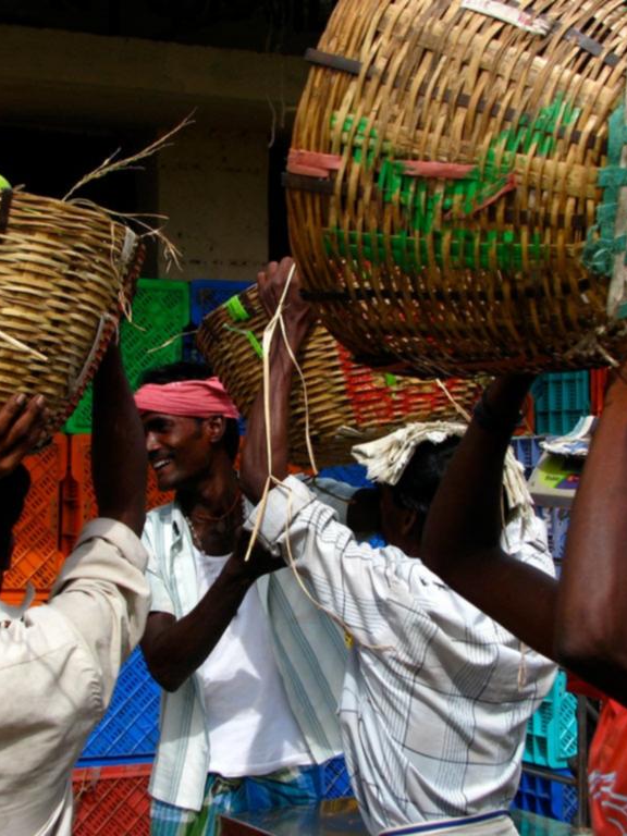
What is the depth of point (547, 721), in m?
5.051
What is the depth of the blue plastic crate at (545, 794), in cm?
516.8
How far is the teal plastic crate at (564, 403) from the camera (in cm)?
535.5
